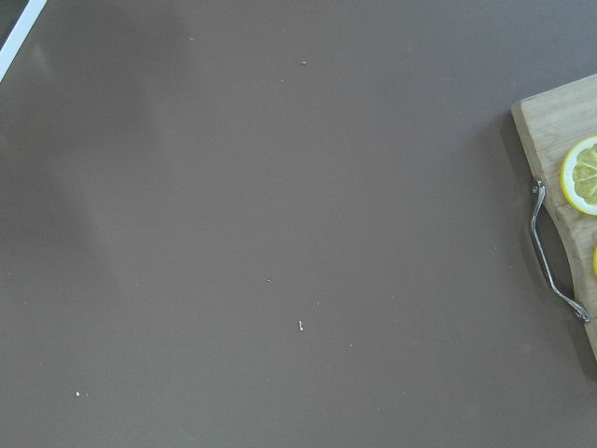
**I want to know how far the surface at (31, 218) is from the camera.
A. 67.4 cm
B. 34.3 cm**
B

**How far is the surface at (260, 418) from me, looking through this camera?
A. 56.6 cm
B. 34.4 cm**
B

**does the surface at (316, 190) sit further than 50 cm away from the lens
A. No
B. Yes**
A

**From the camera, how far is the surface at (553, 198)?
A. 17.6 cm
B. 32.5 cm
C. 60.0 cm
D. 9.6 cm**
B

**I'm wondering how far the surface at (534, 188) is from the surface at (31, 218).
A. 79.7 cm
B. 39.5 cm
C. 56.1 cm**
B

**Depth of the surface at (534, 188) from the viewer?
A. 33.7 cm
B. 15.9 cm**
A

